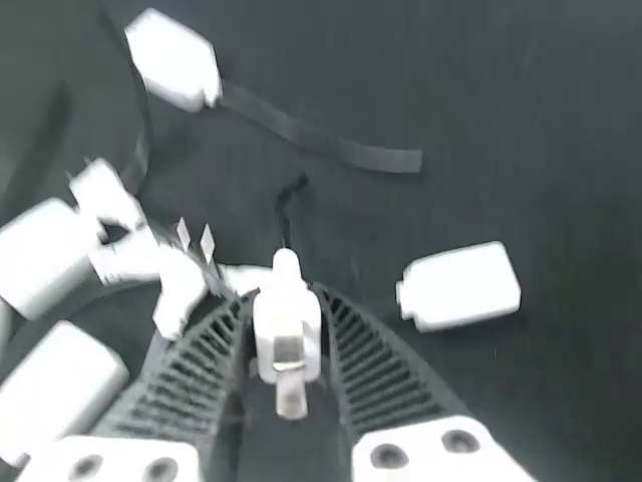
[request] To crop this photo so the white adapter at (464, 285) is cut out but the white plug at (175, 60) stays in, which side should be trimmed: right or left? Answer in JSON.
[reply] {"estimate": "right"}
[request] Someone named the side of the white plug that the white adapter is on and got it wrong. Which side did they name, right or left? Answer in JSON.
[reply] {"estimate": "left"}
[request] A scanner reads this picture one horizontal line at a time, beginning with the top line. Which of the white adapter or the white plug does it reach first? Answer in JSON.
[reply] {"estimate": "the white plug"}
